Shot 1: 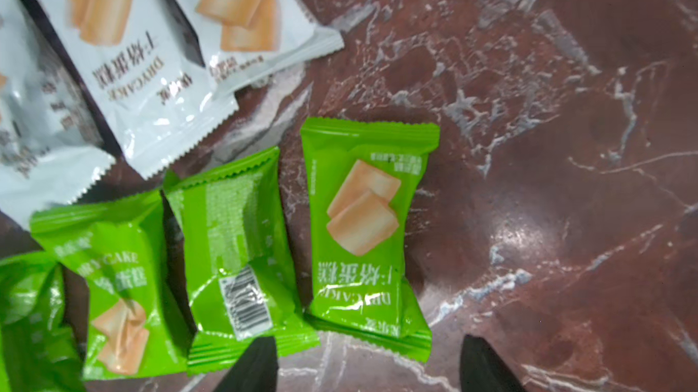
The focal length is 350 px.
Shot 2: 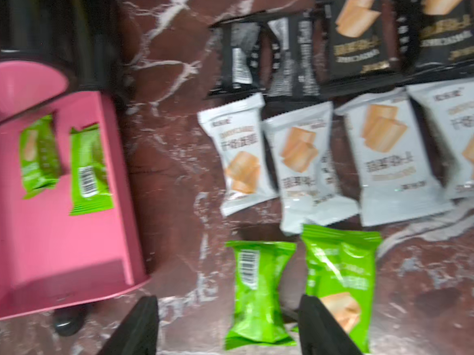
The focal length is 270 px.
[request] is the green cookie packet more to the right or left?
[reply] Right.
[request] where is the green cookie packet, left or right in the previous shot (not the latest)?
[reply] Left.
